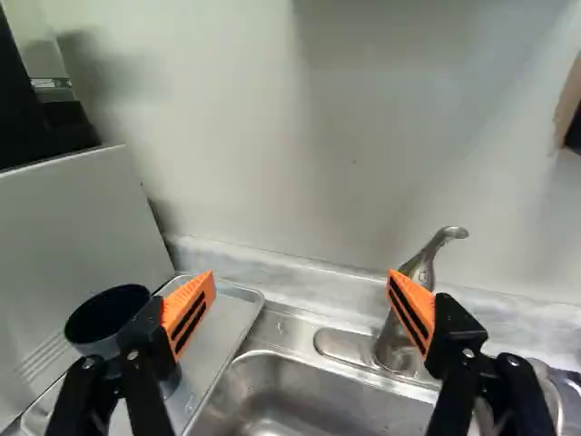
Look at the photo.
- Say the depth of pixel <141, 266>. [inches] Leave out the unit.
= 17
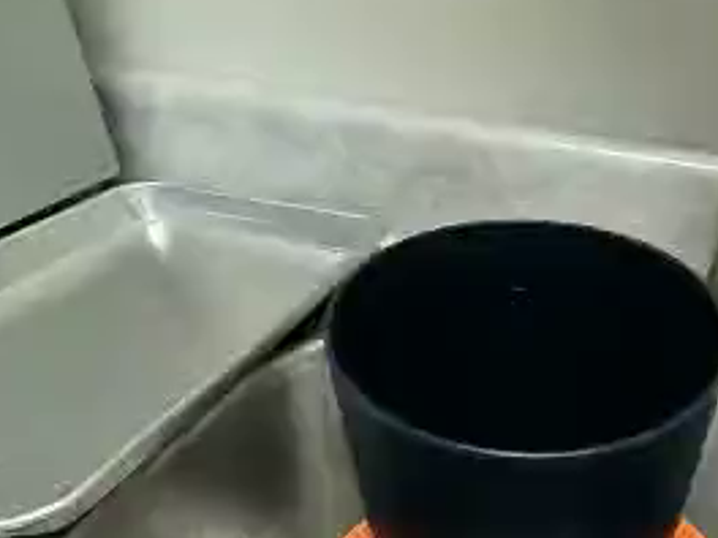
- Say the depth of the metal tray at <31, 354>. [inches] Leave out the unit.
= 17
